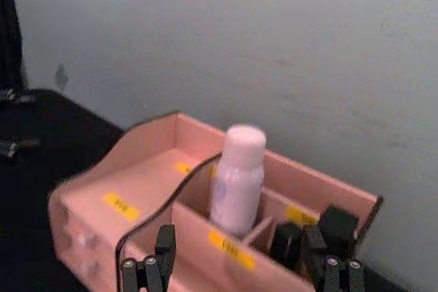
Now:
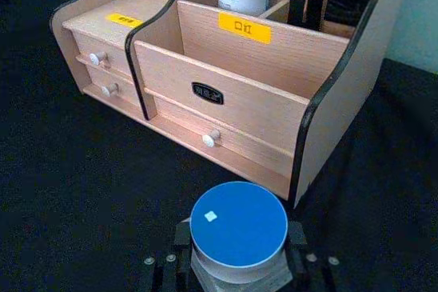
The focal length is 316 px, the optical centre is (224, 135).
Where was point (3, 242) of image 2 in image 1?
out of view
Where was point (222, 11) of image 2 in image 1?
[213, 228]
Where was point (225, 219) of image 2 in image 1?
out of view
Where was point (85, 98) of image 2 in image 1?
[60, 264]
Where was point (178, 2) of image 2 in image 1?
[174, 205]
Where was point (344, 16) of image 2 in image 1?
hidden
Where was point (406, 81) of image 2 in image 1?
out of view
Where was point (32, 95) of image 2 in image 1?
[5, 251]
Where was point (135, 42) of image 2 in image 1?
[127, 245]
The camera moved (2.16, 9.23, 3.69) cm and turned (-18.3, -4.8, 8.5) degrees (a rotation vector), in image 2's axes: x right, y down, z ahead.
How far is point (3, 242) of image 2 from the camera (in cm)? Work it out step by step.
Same point in image 1: out of view, so can't triangulate
Depth by eye ≈ 23.4 cm
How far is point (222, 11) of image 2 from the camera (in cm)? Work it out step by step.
Same point in image 1: (213, 228)
Lens distortion: small
Corrected for the turn = (213, 228) rotated by (18.3, 4.8, -8.5) degrees = (246, 124)
Parallax in y = 124 − 11 = 113 px
Pixels from centre = 124 − 135 = -11 px
Depth = (focal length × move down − pixels from centre × move ahead) ÷ parallax = (316 × 9.23 − (-11) × 3.69) ÷ 113 = (2916.68 − (-40.59)) ÷ 113 = 2957.27 ÷ 113 = 26.2 cm
